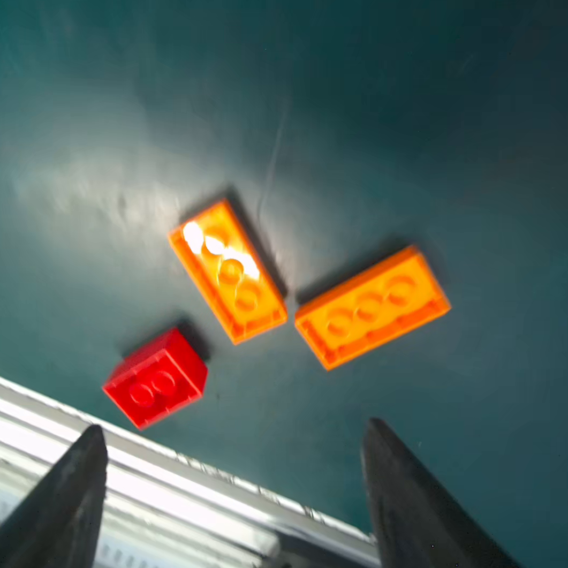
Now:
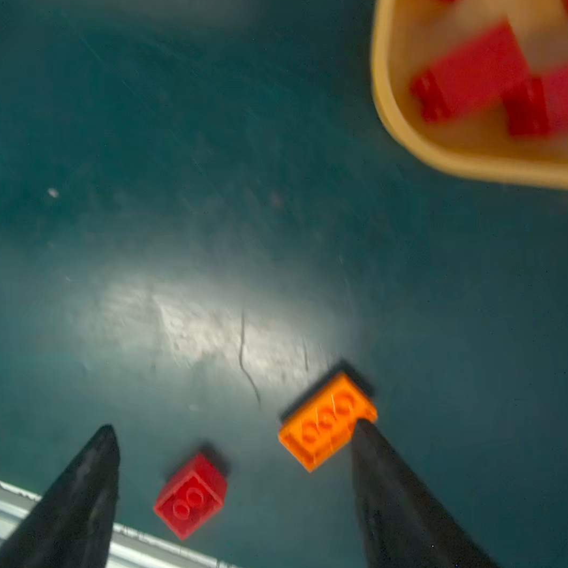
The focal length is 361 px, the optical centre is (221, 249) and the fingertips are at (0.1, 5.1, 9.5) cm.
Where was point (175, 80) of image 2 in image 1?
out of view
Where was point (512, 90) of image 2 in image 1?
out of view
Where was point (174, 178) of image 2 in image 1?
out of view
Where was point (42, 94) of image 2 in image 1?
out of view
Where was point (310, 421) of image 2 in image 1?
[343, 307]
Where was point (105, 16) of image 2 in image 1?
out of view
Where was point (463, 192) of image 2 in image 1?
out of view
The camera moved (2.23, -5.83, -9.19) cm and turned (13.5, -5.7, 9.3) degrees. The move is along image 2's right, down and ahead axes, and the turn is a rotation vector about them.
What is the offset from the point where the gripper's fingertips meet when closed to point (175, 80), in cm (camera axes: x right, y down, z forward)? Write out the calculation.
In image 1: out of view, so can't triangulate
Estimated depth ≈ 24.2 cm
Right of the camera ≈ -3.1 cm
Down from the camera ≈ -10.5 cm
From the fingertips = (right, down, depth) − fingertips = (-3.1, -10.5, 24.2) − (0.1, 5.1, 9.5) = (-3.2, -15.6, 14.7) cm
Would the fingertips close on that exact spot? no
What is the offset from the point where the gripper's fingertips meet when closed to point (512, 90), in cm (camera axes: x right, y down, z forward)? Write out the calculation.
In image 1: out of view, so can't triangulate
Estimated depth ≈ 19.6 cm
Right of the camera ≈ 15.8 cm
Down from the camera ≈ -8.0 cm
From the fingertips = (right, down, depth) − fingertips = (15.8, -8.0, 19.6) − (0.1, 5.1, 9.5) = (15.7, -13.1, 10.1) cm
Would the fingertips close on that exact spot? no
